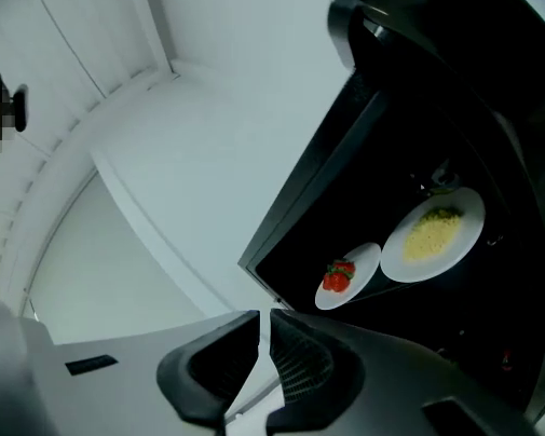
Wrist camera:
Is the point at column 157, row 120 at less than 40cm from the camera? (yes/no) no
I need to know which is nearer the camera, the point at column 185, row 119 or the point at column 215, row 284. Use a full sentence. Of the point at column 185, row 119 and the point at column 215, row 284, the one in front from the camera's view is the point at column 215, row 284.
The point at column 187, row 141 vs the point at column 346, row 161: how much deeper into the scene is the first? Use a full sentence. Behind the point at column 346, row 161, at a greater camera distance, sits the point at column 187, row 141, by 74.0cm.
